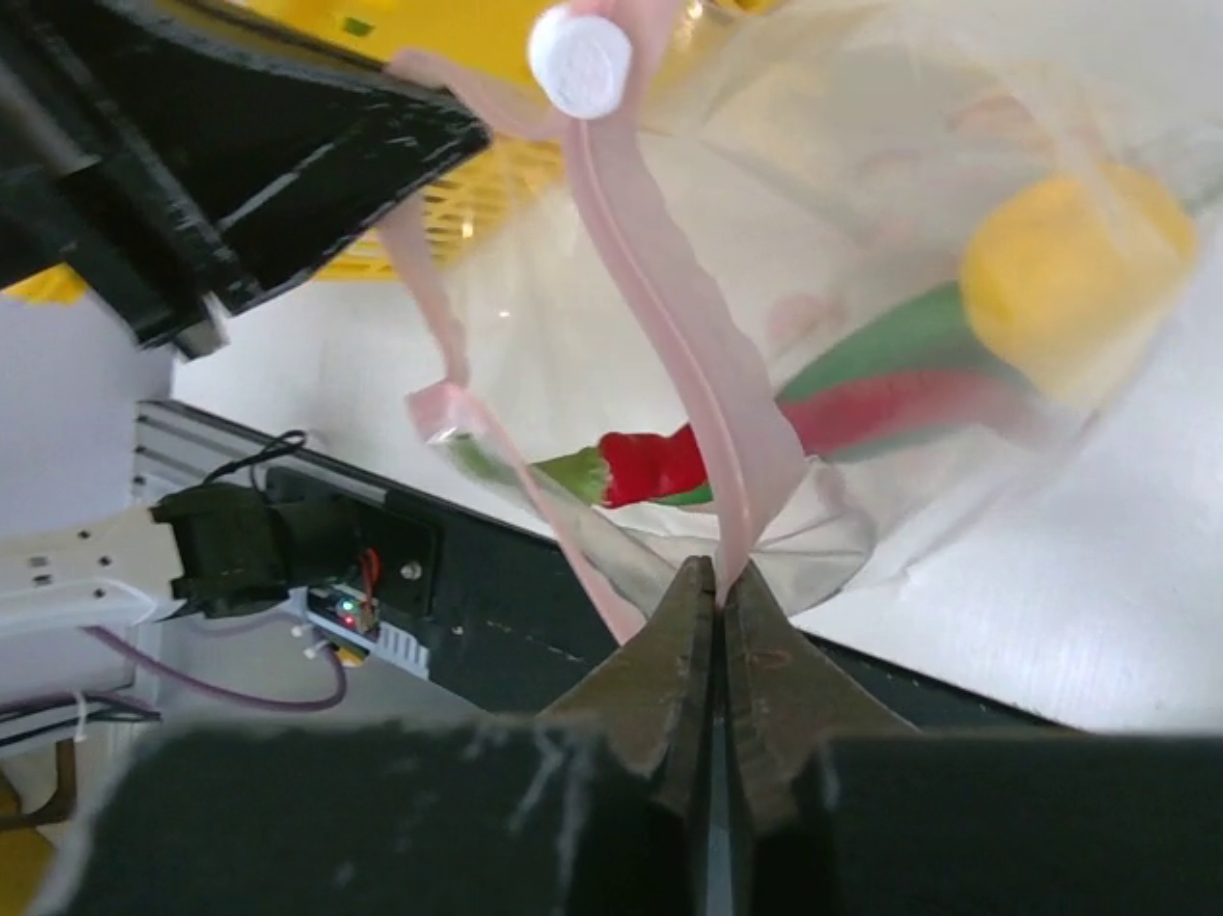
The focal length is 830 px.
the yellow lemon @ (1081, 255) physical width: 3.6 in
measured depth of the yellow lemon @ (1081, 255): 14.8 in
